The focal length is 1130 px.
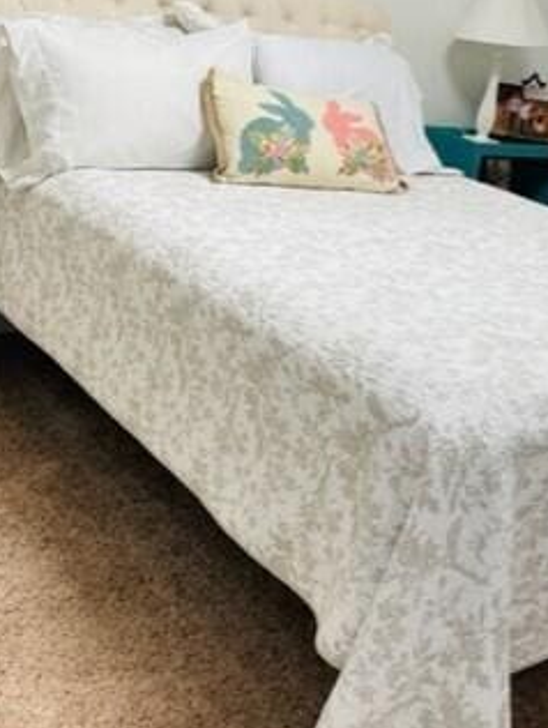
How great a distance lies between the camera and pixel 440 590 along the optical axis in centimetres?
158

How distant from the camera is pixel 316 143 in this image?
2.84 meters

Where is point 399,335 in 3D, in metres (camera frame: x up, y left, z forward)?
(0.05, -0.20, 1.81)

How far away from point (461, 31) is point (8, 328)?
6.05 feet

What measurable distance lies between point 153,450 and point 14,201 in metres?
0.84

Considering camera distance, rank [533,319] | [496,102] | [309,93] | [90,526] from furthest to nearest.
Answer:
[496,102] → [309,93] → [90,526] → [533,319]

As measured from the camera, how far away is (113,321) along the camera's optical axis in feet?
7.66

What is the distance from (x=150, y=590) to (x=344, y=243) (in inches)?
31.3

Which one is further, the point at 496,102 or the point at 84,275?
the point at 496,102

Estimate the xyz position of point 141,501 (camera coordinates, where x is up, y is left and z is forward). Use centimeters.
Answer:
(-30, 29, 256)

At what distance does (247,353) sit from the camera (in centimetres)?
191

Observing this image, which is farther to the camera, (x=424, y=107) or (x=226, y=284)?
(x=424, y=107)

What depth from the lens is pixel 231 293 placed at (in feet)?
6.55

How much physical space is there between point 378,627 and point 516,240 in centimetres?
125

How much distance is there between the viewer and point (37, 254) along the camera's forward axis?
2.63 m

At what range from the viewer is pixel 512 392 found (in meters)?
1.67

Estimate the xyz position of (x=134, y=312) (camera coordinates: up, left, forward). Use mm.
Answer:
(104, 276, 2251)

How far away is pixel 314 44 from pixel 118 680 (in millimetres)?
1902

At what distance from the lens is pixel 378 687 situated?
1584 millimetres

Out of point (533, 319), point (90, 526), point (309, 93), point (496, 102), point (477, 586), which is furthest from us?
point (496, 102)

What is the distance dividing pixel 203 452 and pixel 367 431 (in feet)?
1.62

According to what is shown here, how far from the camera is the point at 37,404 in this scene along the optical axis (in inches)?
116

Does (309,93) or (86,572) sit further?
(309,93)
